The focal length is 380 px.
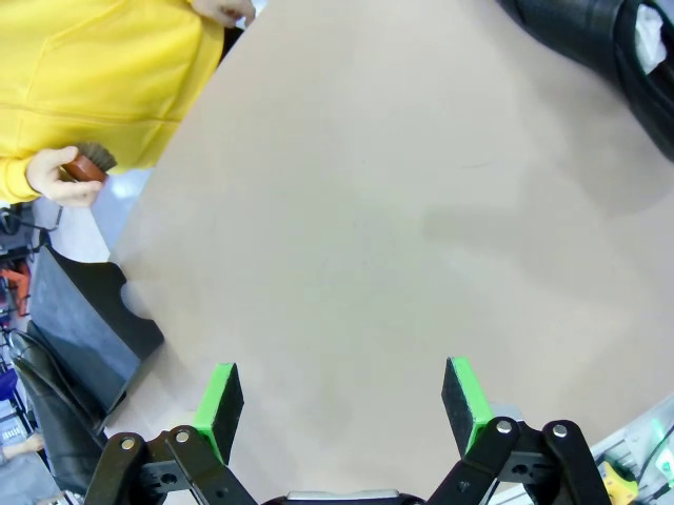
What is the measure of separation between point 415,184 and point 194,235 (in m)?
0.29

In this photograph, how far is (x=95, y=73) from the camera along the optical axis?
0.41 metres

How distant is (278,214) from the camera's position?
40.4 centimetres

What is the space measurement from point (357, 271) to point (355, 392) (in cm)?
13.6

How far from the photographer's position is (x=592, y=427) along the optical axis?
0.29 metres

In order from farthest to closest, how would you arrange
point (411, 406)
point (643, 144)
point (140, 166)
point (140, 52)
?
point (140, 166) > point (140, 52) > point (411, 406) > point (643, 144)

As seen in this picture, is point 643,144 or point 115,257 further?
point 115,257

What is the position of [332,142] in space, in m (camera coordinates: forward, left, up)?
(0.362, 0.005, 0.116)

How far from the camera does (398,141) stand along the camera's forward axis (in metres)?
0.33

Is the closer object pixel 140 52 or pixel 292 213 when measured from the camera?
pixel 292 213

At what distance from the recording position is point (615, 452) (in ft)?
0.92

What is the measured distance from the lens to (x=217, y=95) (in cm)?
41.5

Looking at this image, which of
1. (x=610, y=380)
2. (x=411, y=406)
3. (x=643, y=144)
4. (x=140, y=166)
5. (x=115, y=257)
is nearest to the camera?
(x=643, y=144)

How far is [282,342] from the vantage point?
1.421ft

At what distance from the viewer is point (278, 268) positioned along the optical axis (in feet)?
1.37

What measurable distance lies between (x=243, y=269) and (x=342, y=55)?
0.26 m

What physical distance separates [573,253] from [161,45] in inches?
23.18

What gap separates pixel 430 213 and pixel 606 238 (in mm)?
160

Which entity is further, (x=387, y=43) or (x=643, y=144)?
(x=387, y=43)

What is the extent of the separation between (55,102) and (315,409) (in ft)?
1.77

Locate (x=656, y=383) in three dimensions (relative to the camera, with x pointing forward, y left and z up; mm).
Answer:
(256, -303, -116)

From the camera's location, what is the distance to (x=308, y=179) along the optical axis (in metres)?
0.38

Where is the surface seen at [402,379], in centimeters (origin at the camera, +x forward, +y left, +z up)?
(37.3, -6.7, -12.1)
